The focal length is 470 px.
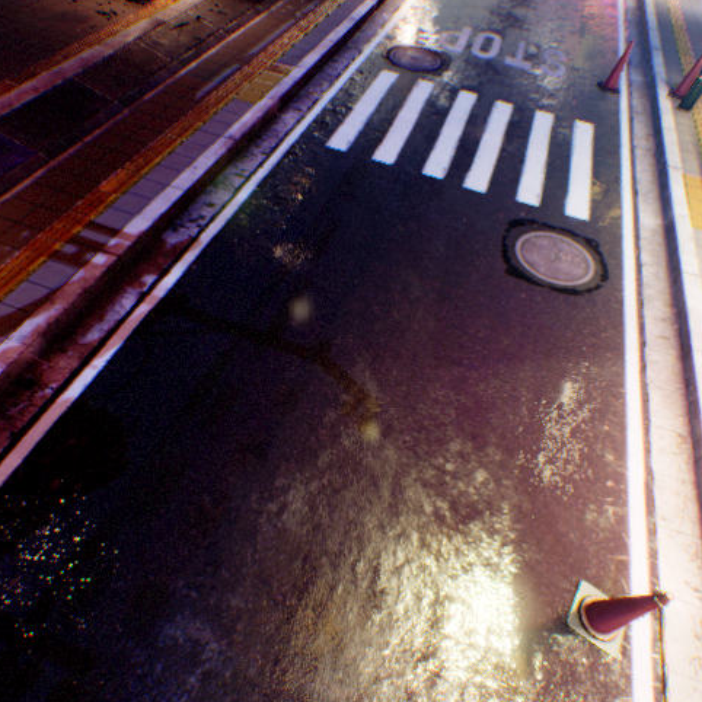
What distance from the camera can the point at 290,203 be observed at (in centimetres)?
642

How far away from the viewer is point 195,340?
478cm

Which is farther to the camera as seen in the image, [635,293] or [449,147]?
[449,147]

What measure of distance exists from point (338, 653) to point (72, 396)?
318 centimetres

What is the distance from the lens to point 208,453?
401cm

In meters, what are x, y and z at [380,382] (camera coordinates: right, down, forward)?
(0.29, 0.33, 4.72)

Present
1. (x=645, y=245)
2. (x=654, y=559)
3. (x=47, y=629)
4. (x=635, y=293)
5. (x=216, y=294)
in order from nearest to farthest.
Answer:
(x=47, y=629) < (x=654, y=559) < (x=216, y=294) < (x=635, y=293) < (x=645, y=245)

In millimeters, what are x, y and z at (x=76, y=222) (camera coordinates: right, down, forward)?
(-3152, -1461, 5364)

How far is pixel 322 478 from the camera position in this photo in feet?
13.1

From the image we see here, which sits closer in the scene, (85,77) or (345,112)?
(85,77)

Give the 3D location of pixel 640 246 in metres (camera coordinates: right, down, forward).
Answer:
(4.02, -1.43, 6.70)

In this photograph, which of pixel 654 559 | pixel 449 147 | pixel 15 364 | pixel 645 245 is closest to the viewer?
pixel 654 559

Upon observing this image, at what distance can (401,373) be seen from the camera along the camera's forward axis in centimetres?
482

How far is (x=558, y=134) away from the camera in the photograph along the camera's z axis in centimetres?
857

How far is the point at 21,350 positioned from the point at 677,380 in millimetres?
6676

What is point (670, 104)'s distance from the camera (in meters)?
9.43

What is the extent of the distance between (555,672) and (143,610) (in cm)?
301

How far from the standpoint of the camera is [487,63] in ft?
33.6

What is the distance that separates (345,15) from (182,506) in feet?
35.6

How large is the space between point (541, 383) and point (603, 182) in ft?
14.9

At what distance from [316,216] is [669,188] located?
5.47m

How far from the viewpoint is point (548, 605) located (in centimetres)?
356

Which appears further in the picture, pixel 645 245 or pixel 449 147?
pixel 449 147
